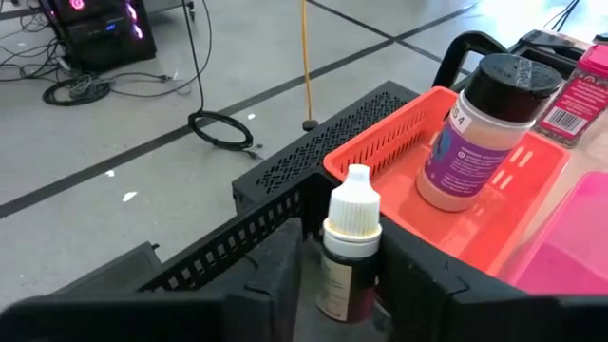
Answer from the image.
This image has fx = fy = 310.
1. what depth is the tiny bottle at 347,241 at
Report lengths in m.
roughly 0.090 m
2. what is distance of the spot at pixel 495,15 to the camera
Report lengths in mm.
roughly 2837 mm
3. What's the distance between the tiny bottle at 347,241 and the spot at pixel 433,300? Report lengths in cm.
roughly 3.0 cm
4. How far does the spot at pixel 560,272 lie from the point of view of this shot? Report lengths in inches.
roughly 8.5 in
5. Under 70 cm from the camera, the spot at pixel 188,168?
no
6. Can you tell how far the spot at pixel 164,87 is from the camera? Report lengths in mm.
roughly 1732 mm
